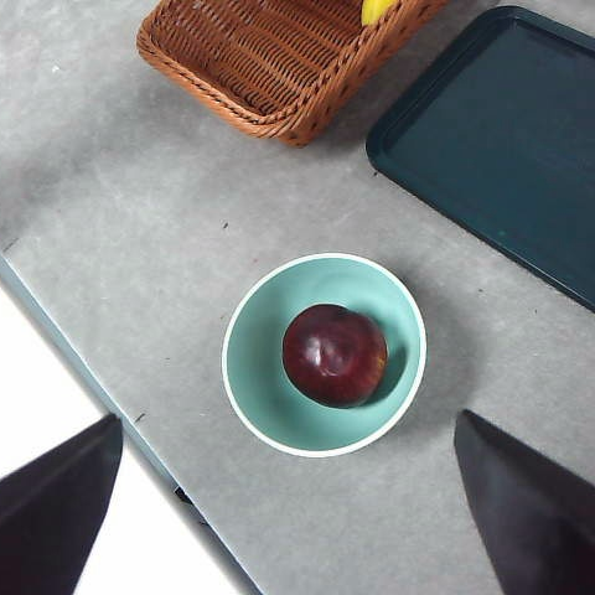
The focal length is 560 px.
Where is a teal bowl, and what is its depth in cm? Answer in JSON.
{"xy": [299, 427], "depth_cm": 33.6}
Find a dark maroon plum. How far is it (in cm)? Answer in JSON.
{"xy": [332, 346], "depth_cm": 31.3}
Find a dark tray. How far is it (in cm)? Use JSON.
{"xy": [533, 133], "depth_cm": 38.2}
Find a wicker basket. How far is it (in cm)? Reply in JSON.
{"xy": [274, 65], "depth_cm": 47.5}
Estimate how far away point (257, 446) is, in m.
0.37
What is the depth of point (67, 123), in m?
0.55
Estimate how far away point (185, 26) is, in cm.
48.2
